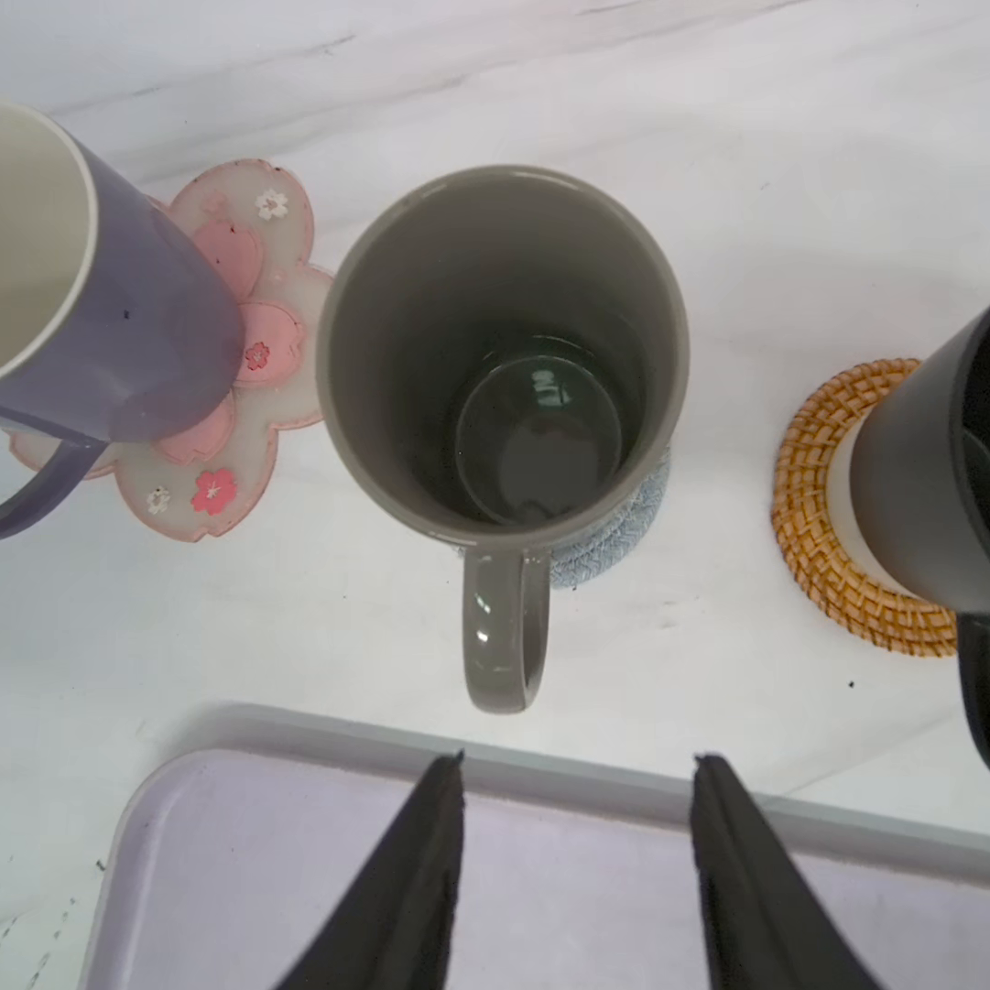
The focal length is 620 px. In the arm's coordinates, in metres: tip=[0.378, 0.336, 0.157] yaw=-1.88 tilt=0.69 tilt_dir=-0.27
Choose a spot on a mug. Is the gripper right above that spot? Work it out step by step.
Mug: at (7, 295)
Where the gripper would land: (592, 688)
Gap right in the image ≈ -0.215 m
Gap up in the image ≈ 0.131 m
Image right, in the arm's axes = (cos(yaw), sin(yaw)) = (cos(-1.88), sin(-1.88)) = (-0.304, -0.953)
Image up, in the arm's axes = (-sin(yaw), cos(yaw)) = (0.953, -0.304)
Move = gap right · image right + gap up · image up = -0.215 · (-0.304, -0.953) + 0.131 · (0.953, -0.304) = (0.190, 0.165) m
Target = tip + move = (0.378, 0.336) + (0.190, 0.165) = (0.568, 0.501) m
Length of the move = √(0.190² + 0.165²) = 0.252 m
Lined up (within 0.02 m)? 0.252 ≥ 0.02, so no
